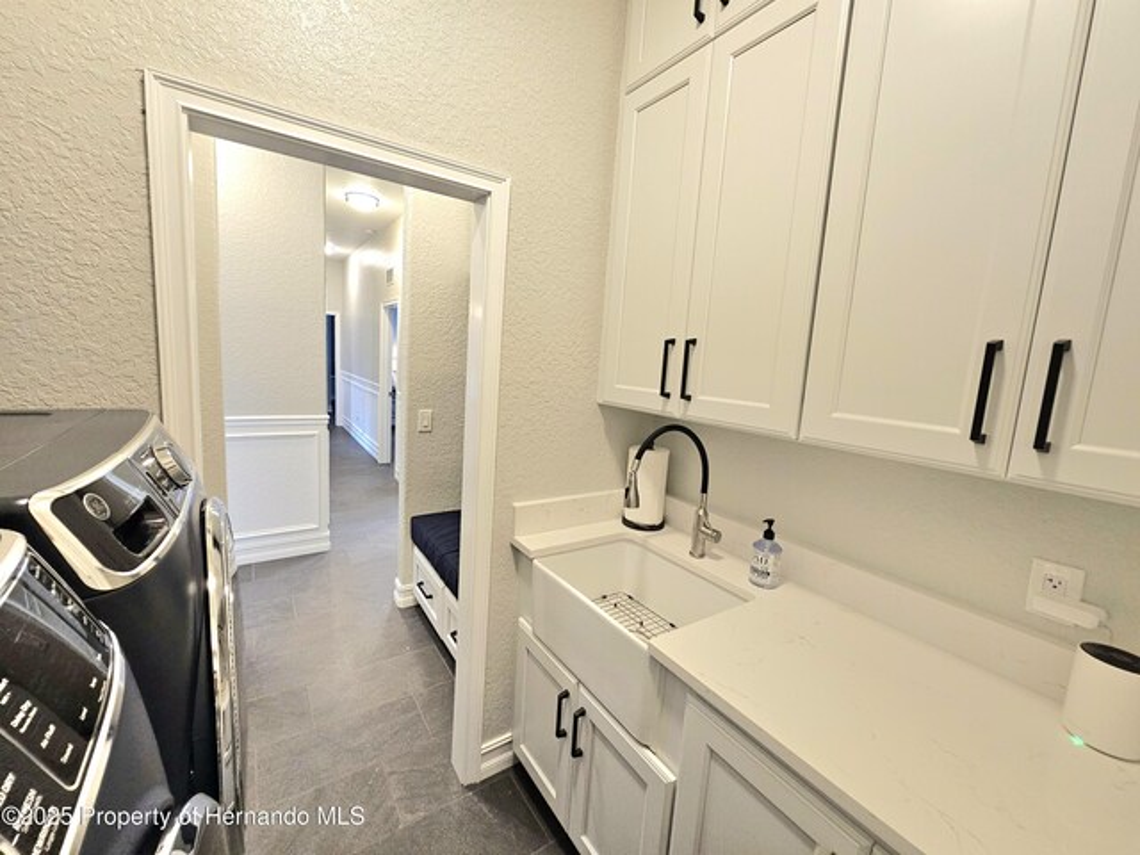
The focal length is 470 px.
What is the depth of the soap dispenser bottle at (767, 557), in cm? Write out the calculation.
Edge pixels: (770, 518), (762, 588)
Real size ≈ 20.0 cm
Apparent size = √((770 - 762)² + (588 - 518)²) = 70 px
Depth = focal length · real size / apparent size = 470 · 20.0 / 70 = 134.3 cm
